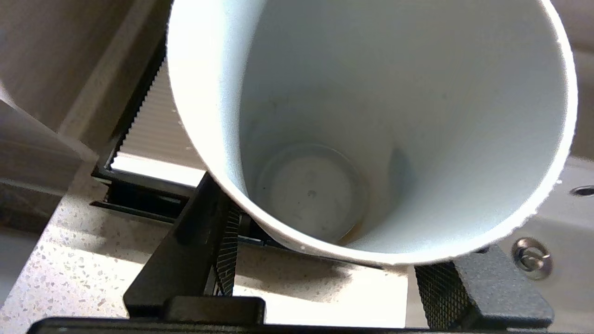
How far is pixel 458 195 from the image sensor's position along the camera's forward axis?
0.241ft

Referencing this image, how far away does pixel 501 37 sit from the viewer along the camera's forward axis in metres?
0.07

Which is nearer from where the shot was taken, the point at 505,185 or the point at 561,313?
the point at 505,185

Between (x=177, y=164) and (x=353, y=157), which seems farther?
(x=177, y=164)

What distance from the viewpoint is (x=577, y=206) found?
420 millimetres

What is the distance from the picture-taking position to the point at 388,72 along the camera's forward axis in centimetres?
10.1

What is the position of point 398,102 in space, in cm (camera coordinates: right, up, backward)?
(3.5, 2.4, -10.6)

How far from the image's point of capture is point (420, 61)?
0.291 feet

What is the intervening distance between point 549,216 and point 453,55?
19.22 inches

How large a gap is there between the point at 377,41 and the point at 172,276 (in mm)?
87

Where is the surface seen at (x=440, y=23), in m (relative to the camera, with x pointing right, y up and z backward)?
(0.037, 0.038, -0.078)

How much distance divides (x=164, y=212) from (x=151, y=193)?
0.053 ft

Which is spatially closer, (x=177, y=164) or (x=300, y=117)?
(x=300, y=117)

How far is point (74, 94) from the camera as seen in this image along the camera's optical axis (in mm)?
243

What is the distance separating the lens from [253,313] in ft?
0.21

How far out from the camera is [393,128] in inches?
4.51

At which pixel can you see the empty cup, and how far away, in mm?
[395,116], 111 mm

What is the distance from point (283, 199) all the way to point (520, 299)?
0.10m
